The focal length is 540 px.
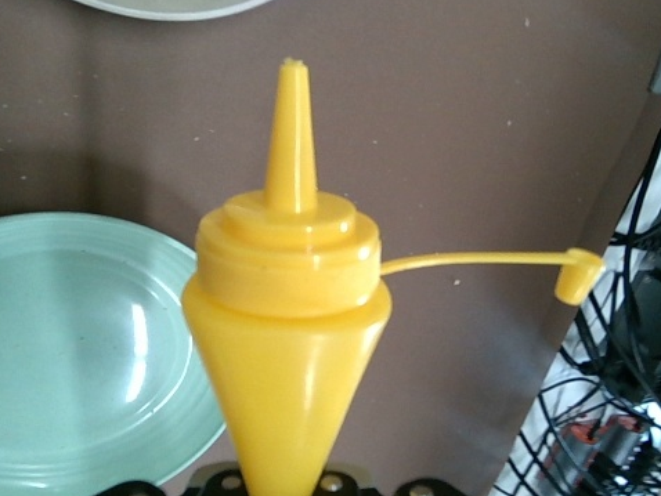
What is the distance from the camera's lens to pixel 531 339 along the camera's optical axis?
472mm

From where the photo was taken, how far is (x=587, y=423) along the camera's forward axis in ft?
1.866

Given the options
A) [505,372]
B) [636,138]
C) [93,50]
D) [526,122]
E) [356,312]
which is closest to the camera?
[356,312]

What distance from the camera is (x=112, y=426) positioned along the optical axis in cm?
32.3

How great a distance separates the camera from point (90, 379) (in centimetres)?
30.2

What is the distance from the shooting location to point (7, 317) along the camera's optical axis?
0.264 metres

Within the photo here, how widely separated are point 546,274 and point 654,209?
11.0 cm

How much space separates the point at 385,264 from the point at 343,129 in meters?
0.087

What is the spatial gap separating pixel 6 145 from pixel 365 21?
0.183 meters

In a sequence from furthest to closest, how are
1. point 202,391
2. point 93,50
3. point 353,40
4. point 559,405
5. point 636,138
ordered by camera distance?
point 559,405, point 636,138, point 202,391, point 353,40, point 93,50

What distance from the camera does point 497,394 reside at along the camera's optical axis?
490mm

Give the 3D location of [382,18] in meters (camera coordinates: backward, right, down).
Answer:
(-0.281, 0.027, -0.121)

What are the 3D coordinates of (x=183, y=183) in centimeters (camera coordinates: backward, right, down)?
(-27.7, -7.6, -3.4)

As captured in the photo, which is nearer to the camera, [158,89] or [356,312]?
[356,312]

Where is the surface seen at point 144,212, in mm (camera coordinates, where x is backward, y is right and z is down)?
(-275, -96, -19)

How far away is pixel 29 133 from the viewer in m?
0.236

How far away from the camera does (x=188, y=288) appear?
109mm

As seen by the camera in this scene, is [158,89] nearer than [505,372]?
Yes

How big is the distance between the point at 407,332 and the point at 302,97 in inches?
12.67

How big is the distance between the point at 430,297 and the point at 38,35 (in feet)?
0.953

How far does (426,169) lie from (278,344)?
257mm

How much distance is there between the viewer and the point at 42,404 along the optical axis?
0.296 meters

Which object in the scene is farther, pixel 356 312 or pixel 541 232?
pixel 541 232
